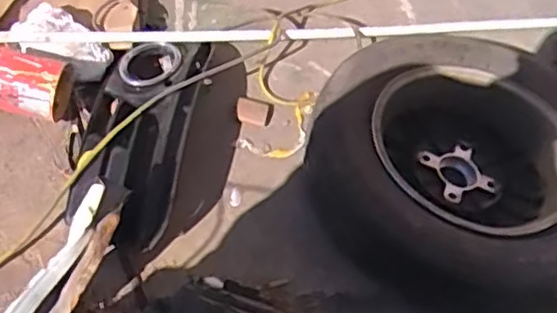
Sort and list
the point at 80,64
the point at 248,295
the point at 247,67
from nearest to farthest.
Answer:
1. the point at 248,295
2. the point at 80,64
3. the point at 247,67

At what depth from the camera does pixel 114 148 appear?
1.031 meters

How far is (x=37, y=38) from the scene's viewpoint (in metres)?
1.130

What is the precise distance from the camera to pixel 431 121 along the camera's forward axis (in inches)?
47.76

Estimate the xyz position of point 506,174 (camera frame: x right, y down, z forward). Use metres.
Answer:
(0.386, 0.031, 1.198)

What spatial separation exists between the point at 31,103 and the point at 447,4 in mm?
986

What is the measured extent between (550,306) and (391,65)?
0.444 metres

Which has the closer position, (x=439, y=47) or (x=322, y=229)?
(x=322, y=229)

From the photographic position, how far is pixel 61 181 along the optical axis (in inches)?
40.53

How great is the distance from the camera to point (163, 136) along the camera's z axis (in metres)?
1.048

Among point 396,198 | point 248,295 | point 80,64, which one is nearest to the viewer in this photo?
point 248,295

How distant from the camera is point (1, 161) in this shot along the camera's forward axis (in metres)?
1.032

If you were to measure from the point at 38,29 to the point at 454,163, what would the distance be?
0.793m

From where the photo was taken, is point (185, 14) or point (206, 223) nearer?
point (206, 223)

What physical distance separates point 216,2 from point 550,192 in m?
0.742

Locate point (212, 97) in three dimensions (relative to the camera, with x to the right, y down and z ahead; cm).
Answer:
(-13.0, -11.4, 123.2)

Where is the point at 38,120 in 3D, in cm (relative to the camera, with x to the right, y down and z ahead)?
(-42.3, -6.5, 107.1)

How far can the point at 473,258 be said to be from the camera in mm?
1005

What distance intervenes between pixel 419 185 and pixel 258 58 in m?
0.386

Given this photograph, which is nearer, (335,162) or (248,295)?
(248,295)

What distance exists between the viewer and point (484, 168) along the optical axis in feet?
3.950

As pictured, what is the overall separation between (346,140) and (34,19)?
63.2 cm

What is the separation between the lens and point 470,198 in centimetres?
115.7
